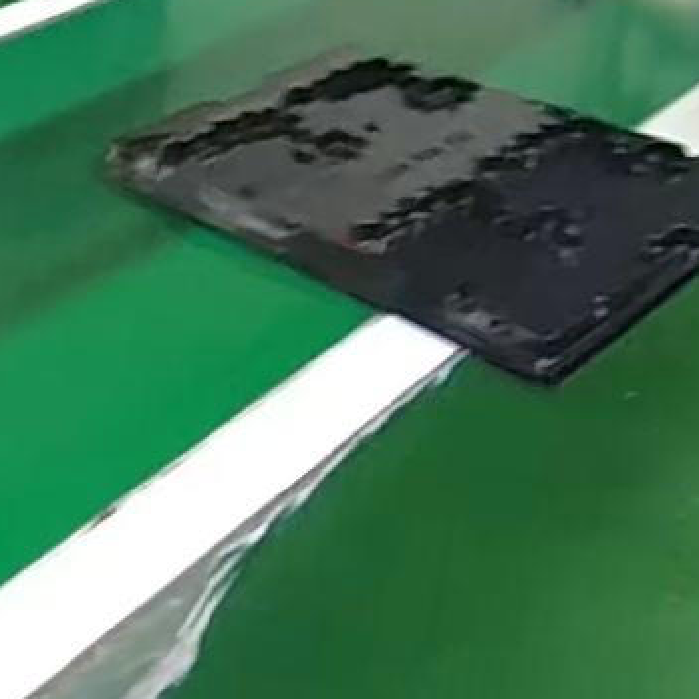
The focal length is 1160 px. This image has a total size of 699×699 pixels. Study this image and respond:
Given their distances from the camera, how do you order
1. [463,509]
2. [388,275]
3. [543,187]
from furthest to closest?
[543,187] → [388,275] → [463,509]

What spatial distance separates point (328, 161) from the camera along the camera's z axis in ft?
2.048

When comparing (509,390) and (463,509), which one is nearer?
(463,509)

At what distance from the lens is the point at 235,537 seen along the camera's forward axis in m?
0.415

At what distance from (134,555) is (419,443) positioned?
0.396 ft

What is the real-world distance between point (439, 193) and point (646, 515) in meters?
0.228

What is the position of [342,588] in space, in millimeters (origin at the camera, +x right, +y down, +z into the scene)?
(-3, 82, 398)

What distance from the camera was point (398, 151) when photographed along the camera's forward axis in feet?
2.092

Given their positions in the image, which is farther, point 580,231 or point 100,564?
point 580,231

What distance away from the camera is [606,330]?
1.726ft

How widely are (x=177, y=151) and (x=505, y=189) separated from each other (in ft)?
0.568

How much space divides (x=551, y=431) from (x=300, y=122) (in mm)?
271

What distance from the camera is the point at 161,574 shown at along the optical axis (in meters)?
0.401

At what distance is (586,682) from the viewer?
1.219 feet

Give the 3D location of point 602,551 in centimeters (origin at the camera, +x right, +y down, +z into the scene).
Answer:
(8.6, 7.0, 41.7)

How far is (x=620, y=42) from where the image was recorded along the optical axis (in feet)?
5.104

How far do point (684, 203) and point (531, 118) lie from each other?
0.381 feet

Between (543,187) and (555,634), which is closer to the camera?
(555,634)

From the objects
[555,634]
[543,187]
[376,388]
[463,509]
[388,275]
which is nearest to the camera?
[555,634]

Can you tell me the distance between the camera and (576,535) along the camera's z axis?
42.3cm

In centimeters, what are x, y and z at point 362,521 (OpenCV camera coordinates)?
(0.4, 6.2, 42.3)

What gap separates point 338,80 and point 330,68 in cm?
1.7

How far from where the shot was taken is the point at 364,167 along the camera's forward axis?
62.0cm
